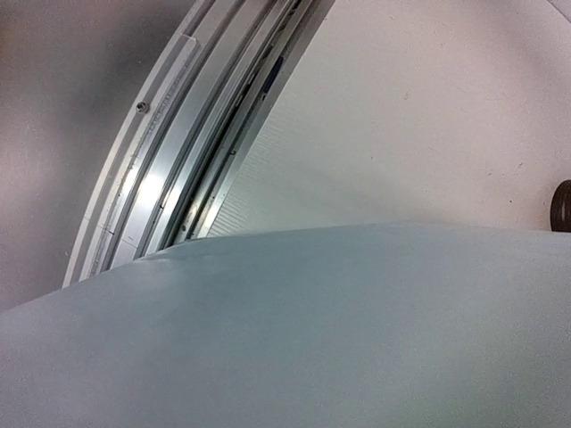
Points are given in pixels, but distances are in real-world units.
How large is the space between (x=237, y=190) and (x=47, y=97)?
0.842ft

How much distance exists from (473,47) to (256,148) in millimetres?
283

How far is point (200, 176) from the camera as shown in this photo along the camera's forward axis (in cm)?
28.8

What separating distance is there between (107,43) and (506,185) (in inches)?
18.42

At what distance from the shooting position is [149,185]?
0.265 m

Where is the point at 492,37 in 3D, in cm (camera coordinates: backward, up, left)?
(-27.3, 22.0, -26.6)

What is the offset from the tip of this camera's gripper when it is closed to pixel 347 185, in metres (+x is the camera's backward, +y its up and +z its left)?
(-0.183, 0.079, -0.063)

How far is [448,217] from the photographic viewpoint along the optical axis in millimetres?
276

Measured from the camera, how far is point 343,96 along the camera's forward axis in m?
0.275

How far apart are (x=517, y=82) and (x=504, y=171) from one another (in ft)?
0.403

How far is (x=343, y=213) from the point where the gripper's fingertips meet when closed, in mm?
200

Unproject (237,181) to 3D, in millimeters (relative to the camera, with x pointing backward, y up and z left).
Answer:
(-276, 30, 38)

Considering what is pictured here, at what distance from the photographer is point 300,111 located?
0.276m

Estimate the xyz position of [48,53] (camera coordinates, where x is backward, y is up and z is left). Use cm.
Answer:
(-26.6, 19.7, 28.3)

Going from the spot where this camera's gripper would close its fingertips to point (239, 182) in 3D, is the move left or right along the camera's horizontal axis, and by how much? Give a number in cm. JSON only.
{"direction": "left", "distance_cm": 3.5}

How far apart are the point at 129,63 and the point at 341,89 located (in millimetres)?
217

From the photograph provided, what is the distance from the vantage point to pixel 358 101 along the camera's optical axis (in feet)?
0.903

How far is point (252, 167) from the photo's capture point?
0.907ft

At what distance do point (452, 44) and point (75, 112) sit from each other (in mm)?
424

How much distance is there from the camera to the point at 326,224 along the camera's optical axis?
27.7 cm

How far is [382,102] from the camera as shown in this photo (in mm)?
275
